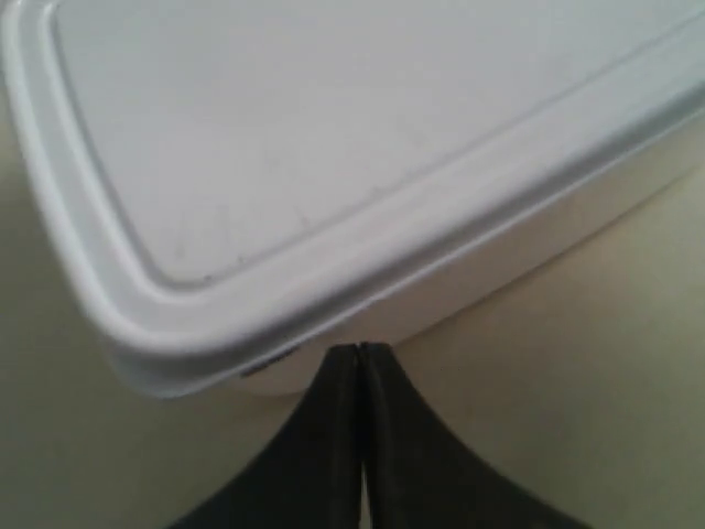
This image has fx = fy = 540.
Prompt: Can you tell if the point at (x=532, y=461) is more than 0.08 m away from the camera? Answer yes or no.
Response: yes

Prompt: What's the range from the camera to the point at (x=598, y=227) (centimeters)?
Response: 16.0 cm

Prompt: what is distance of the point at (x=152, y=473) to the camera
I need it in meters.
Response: 0.148 m

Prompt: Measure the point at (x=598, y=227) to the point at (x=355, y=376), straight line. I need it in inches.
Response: 3.9 in

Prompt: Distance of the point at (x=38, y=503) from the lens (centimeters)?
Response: 14.9 cm

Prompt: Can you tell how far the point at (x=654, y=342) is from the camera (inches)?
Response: 5.7 in

